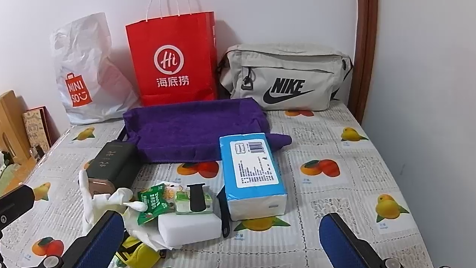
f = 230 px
| farther from lens, the sponge block or the tissue pack | the tissue pack |
| the tissue pack_width | 3.5 inches |
